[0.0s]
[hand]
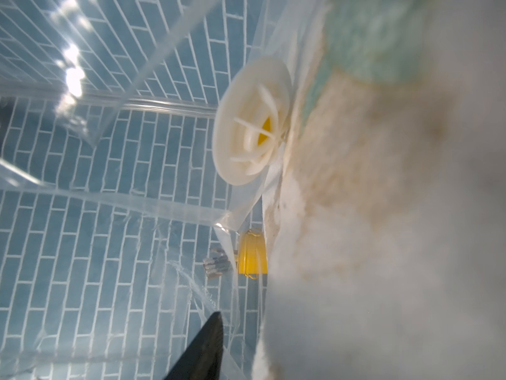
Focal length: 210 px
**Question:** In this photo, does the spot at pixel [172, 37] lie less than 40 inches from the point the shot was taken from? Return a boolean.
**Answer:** true

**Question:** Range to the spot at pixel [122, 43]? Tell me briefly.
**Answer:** Depth: 20.5 inches.

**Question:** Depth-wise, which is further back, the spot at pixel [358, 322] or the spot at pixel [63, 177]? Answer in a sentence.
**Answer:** The spot at pixel [63, 177], it's more distant.

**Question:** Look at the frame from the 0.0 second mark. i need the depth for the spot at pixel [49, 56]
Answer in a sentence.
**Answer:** Its depth is about 23.0 inches.

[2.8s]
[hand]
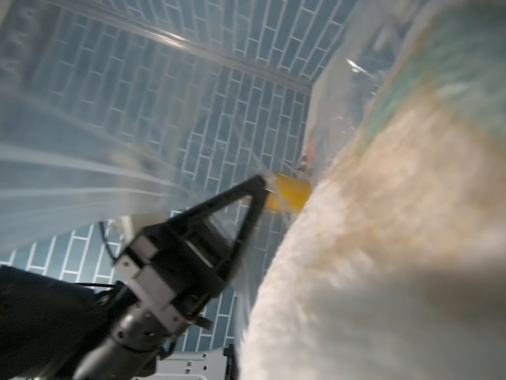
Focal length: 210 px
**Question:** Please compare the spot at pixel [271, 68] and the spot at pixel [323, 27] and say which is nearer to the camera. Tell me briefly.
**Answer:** Should be the spot at pixel [323, 27].

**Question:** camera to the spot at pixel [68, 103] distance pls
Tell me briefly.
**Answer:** Approximately 27.5 inches.

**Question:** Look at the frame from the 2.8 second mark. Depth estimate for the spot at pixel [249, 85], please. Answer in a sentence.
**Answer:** The depth is 30.9 inches.

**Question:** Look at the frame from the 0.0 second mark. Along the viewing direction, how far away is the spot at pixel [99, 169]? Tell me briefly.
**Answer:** Close to 27.1 inches.

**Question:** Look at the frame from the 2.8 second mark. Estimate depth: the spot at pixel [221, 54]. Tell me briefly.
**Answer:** Roughly 29.9 inches from the viewpoint.

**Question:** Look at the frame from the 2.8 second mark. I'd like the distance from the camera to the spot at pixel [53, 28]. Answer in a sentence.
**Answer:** The camera is 28.2 inches from the spot at pixel [53, 28].

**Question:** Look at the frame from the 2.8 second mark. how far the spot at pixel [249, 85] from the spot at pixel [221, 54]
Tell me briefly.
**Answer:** 5.0 inches or so.

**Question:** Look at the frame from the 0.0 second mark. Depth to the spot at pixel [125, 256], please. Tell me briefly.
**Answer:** 25.5 inches from the camera.

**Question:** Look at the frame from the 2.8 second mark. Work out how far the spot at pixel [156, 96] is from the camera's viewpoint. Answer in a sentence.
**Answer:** I'd say 29.0 inches.

